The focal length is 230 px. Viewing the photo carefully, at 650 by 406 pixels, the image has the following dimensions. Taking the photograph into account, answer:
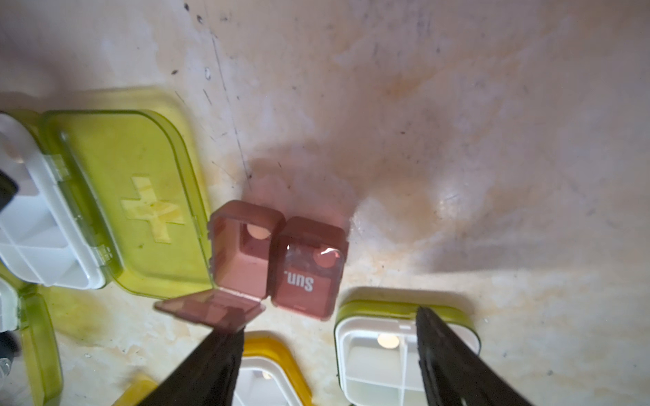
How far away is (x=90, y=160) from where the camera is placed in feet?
0.39

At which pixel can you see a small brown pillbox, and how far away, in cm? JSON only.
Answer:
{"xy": [309, 277], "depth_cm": 9.6}

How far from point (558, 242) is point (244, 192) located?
0.14 m

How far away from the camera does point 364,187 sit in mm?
101

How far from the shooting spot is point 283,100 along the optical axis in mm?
92

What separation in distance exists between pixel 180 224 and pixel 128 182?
3.2cm

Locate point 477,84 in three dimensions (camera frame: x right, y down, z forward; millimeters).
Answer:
(53, -38, 79)

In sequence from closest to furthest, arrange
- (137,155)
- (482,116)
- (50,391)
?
(482,116) → (137,155) → (50,391)

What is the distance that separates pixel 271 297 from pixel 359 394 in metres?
0.09

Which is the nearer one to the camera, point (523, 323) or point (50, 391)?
point (523, 323)

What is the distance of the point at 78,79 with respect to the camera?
10.4cm

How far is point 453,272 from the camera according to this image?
110 millimetres

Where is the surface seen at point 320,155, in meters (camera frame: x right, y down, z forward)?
(-0.002, -0.019, 0.099)

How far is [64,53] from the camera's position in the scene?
101mm

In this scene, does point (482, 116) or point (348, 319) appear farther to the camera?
point (348, 319)

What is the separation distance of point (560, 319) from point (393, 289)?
0.08 meters

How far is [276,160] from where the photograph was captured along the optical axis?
0.10m

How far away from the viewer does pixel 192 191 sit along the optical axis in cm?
11.5
